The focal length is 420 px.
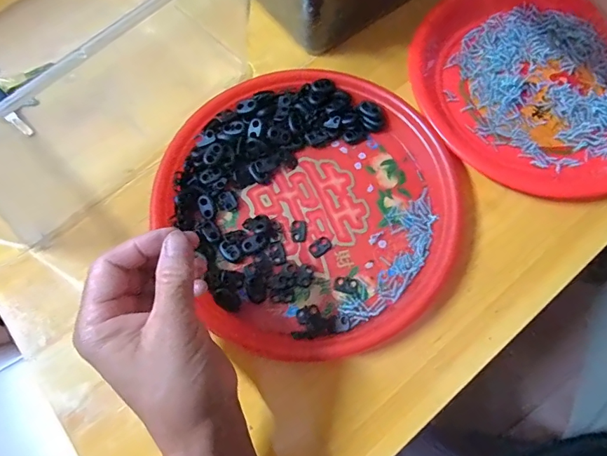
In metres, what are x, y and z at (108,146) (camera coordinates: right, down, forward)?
(-0.169, -0.071, 0.364)

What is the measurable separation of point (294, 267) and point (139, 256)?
130mm

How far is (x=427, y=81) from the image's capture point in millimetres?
380

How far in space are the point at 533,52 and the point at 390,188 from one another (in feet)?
0.665

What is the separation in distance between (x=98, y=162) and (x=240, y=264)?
0.505 feet

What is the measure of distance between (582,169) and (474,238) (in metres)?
0.118

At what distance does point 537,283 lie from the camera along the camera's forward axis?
1.119 feet

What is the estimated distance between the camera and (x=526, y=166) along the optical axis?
36.1 centimetres

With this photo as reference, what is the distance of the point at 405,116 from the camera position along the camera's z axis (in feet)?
1.176

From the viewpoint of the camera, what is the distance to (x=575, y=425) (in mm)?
427

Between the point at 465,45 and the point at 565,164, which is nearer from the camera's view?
the point at 565,164

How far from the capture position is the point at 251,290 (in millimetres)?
328

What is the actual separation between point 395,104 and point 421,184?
73mm

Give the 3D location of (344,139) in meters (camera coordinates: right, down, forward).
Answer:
(0.036, -0.078, 0.368)

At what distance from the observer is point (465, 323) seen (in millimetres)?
326

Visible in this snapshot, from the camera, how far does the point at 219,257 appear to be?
1.103 feet

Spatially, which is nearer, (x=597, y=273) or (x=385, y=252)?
(x=385, y=252)

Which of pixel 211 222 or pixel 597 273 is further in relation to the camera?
pixel 597 273

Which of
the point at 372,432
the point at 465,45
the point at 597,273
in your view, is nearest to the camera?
the point at 372,432

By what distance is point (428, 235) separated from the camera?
340 millimetres

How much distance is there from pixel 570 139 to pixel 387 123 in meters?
0.162

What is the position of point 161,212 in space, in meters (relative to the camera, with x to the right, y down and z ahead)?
(-0.110, -0.012, 0.328)

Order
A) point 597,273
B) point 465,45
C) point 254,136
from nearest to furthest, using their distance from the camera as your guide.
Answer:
point 254,136 → point 465,45 → point 597,273
